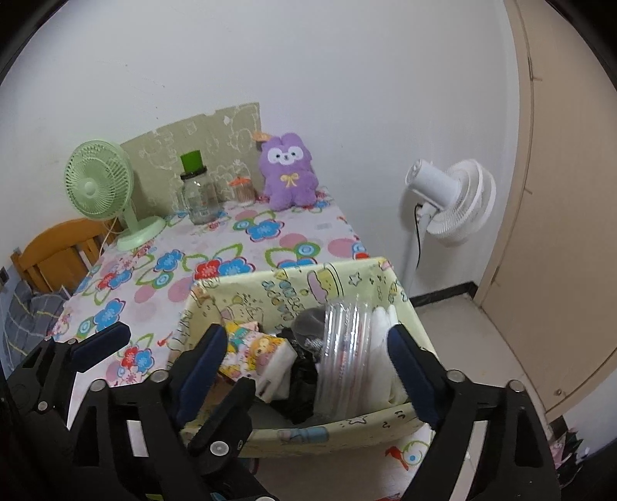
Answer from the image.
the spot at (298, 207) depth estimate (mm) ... 577
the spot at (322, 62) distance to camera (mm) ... 482
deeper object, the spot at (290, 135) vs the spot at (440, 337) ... spot at (440, 337)
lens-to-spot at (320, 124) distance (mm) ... 596
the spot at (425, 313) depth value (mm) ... 1154
